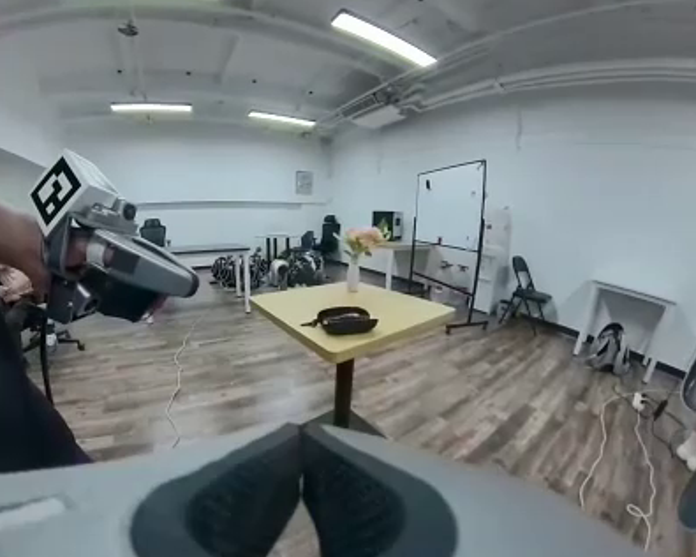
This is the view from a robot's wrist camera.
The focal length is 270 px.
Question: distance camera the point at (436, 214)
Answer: About 3.32 metres

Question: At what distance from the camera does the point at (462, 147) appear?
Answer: About 3.78 metres

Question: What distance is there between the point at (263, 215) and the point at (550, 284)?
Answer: About 5.41 metres

